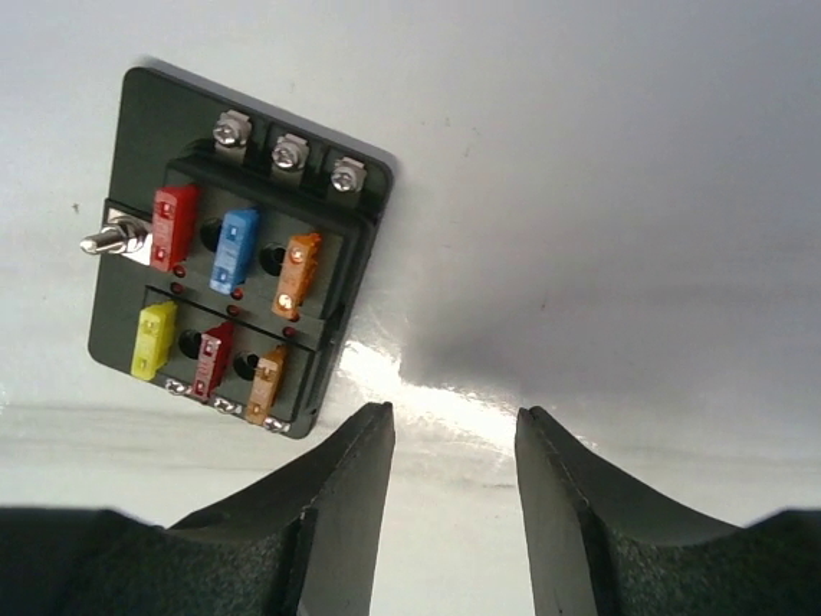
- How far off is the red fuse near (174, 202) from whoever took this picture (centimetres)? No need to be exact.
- 13 cm, roughly.
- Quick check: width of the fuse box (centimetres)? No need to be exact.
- Looks like 7 cm.
